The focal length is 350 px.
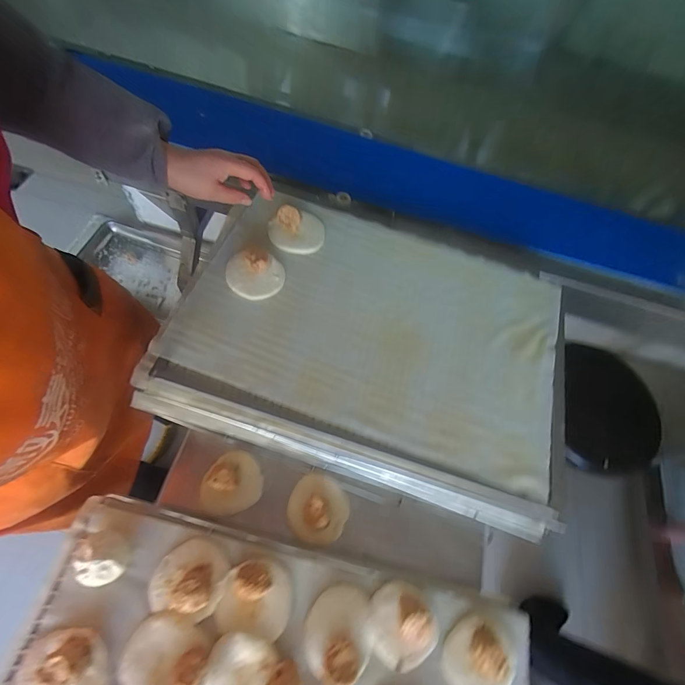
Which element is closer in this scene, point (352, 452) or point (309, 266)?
point (352, 452)

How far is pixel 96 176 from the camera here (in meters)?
0.838

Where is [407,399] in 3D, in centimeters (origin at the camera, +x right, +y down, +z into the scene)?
(9.8, 8.6, 53.1)

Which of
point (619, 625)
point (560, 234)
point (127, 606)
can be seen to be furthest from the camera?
point (619, 625)

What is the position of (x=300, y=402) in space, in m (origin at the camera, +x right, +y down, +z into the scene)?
(-0.061, 0.086, 0.502)

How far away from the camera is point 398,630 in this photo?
43.1cm

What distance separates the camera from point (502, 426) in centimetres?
52.8

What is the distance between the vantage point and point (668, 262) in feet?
3.186

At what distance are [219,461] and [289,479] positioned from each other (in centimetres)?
10.9

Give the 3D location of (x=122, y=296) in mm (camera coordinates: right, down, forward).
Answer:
(-374, -78, 594)

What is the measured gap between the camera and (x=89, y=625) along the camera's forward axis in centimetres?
40.7

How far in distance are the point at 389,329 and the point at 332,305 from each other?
103mm

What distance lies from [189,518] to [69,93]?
52.0 cm

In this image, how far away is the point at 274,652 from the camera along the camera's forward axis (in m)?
0.419

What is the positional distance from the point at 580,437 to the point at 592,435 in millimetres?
26

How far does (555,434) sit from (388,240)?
41.8 centimetres

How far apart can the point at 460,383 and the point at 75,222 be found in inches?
72.68

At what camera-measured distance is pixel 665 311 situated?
2.487 ft

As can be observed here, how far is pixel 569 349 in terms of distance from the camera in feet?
2.948

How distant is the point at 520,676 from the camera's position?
1.475 feet

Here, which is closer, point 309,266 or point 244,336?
point 244,336

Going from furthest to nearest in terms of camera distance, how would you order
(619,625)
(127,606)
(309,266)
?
1. (619,625)
2. (309,266)
3. (127,606)
